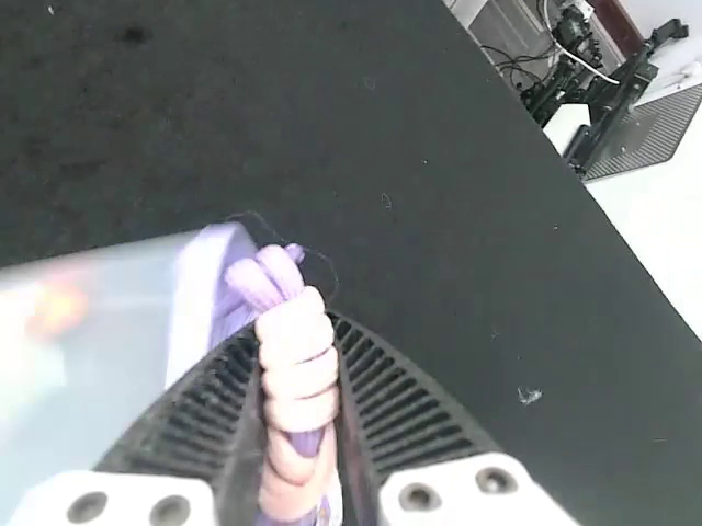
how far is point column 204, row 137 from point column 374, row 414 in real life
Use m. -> 0.251 m.
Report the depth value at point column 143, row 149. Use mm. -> 293 mm.
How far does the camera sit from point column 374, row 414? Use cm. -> 10.0 cm.
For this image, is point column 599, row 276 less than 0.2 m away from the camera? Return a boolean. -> False
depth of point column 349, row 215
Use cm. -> 34.2 cm.
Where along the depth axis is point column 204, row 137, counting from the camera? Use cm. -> 30.8 cm.
